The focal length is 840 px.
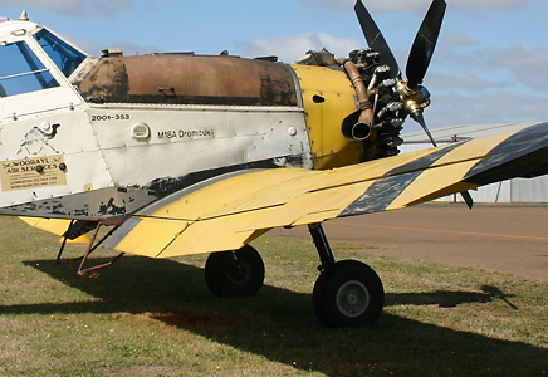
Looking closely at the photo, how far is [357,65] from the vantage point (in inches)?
474

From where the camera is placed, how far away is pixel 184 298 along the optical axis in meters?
12.4

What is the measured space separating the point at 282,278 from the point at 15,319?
570 cm

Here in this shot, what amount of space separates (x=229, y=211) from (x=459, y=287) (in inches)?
239

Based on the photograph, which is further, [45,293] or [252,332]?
[45,293]

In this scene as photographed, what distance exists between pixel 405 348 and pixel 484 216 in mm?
31043

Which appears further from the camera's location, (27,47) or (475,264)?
(475,264)

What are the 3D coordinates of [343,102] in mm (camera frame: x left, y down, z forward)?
(-925, -1174, 11633)

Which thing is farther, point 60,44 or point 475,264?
point 475,264

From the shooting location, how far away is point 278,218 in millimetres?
7805

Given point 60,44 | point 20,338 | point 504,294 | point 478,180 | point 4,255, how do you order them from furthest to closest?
point 4,255
point 504,294
point 60,44
point 20,338
point 478,180

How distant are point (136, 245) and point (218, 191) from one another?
1518 millimetres

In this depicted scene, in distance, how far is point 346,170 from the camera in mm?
9074

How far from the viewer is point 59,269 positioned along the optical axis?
14969mm

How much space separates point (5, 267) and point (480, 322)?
8764 mm

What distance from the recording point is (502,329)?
1018 cm

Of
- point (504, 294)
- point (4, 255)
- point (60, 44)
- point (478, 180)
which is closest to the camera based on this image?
point (478, 180)

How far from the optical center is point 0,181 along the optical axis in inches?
399

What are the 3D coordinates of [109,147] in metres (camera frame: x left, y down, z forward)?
(2.08, -0.52, 10.49)

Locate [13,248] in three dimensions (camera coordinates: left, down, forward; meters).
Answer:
(5.97, 1.38, 18.77)

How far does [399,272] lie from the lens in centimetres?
1569

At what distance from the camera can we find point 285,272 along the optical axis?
614 inches

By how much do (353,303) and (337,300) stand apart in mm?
220
